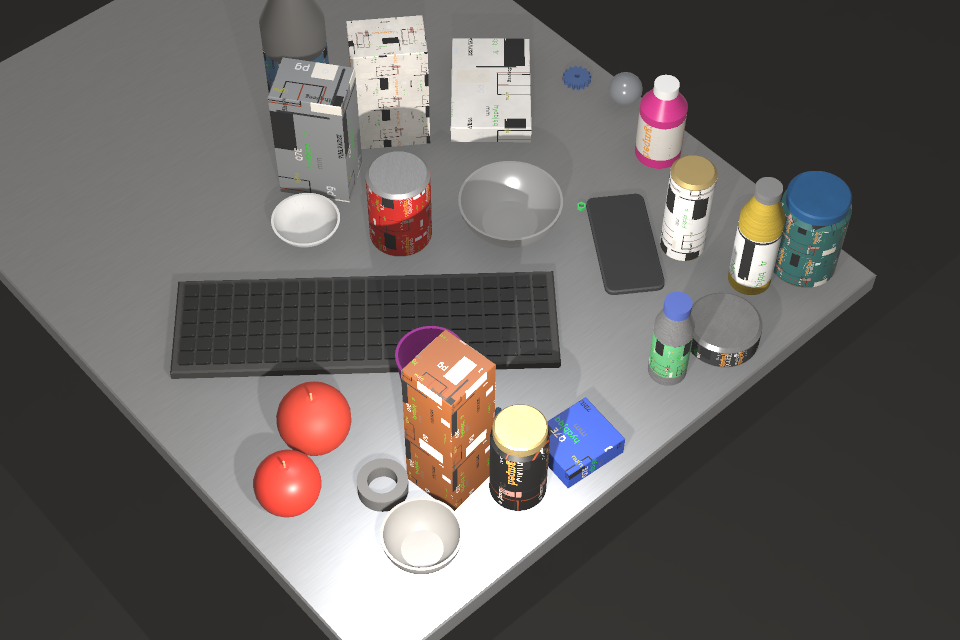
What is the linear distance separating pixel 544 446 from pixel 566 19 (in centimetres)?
196.9

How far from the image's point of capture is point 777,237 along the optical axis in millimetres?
1830

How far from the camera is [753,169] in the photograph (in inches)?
126.65

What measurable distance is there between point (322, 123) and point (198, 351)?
29.6cm

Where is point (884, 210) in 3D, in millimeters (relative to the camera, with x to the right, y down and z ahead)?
(777, -210, 3156)

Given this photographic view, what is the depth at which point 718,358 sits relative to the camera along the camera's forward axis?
182.6 centimetres

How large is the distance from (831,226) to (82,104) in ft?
3.102

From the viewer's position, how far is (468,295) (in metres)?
1.881

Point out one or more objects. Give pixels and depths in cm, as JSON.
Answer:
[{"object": "can", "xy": [725, 330], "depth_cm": 183.0}, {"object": "box", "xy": [390, 80], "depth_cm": 194.8}]

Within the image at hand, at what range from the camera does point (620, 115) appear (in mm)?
2075

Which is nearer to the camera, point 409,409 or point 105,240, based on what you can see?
point 409,409

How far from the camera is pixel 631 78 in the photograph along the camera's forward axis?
205.5 centimetres

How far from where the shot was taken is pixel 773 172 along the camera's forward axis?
10.540 feet

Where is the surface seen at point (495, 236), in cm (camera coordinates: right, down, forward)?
(1.8, -9.6, 189.7)

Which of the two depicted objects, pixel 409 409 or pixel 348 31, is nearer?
pixel 409 409

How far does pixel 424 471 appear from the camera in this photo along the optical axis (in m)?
1.710

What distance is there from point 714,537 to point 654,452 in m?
0.996

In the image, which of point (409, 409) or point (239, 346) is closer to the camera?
point (409, 409)
